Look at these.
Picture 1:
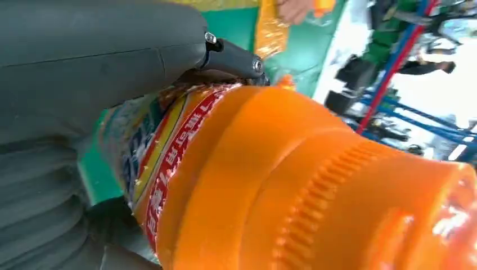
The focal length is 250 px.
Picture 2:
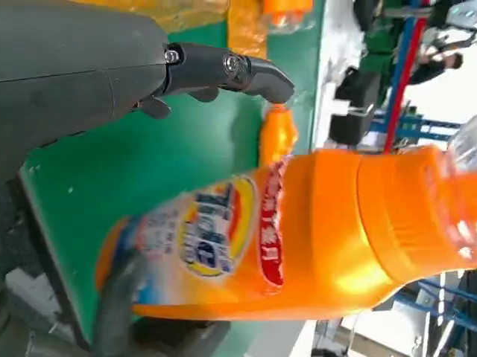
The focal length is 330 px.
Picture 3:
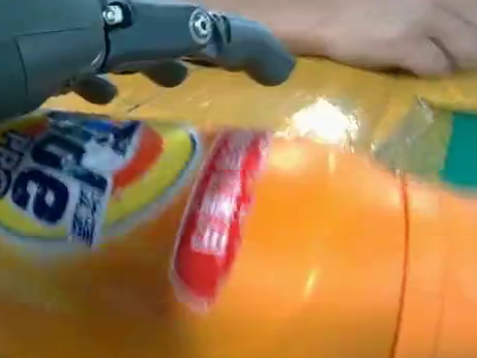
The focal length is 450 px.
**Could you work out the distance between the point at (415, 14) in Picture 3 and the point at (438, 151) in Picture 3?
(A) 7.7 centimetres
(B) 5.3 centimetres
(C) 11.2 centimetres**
C

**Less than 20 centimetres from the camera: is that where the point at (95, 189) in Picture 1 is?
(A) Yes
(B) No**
B

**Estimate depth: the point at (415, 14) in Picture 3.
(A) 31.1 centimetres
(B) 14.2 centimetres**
A

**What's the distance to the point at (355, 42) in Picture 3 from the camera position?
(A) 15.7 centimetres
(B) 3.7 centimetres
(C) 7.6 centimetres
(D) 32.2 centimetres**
D

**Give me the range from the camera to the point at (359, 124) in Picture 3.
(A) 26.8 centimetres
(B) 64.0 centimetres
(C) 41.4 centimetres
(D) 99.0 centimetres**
A

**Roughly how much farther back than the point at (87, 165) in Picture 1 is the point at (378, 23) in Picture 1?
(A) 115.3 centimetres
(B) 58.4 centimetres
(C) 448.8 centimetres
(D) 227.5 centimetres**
B

